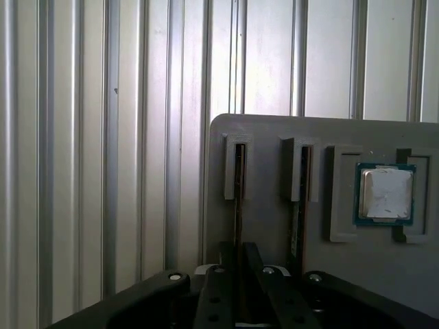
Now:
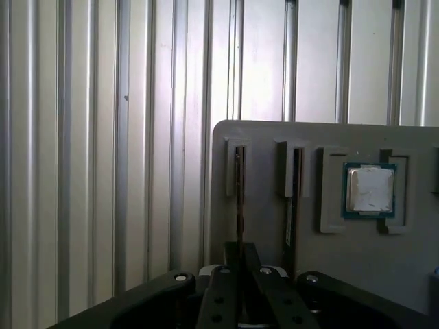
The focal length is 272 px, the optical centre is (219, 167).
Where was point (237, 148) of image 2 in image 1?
[237, 145]
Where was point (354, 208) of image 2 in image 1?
[368, 214]
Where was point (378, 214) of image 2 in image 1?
[395, 221]
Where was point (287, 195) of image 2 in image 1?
[293, 198]
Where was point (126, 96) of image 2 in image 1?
[116, 89]
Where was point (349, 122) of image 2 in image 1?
[364, 117]
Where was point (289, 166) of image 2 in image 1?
[296, 166]
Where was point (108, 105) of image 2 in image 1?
[97, 96]
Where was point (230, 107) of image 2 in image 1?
[232, 100]
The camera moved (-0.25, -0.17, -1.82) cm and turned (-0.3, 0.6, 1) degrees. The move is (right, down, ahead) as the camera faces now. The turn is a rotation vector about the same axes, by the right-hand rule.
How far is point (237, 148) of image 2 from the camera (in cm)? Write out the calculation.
In image 1: (237, 145)
Lens distortion: small
Corrected for the turn = (237, 145) rotated by (0.3, -0.6, -1) degrees = (234, 143)
Shift in y = 143 − 148 = -5 px, too small to triangulate
Depth ≈ 17.3 cm
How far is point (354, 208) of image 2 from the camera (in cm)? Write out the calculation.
In image 1: (368, 214)
Lens distortion: small
Corrected for the turn = (368, 214) rotated by (0.3, -0.6, -1) degrees = (365, 210)
Shift in x = 365 − 354 = 11 px
Pixels from centre = 365 − 219 = 146 px
Depth = (focal length × move right − pixels from centre × move ahead) ÷ shift = (272 × (-0.25) − 146 × (-1.82)) ÷ 11 = (-68 − (-265.72)) ÷ 11 = 197.72 ÷ 11 = 18.0 cm
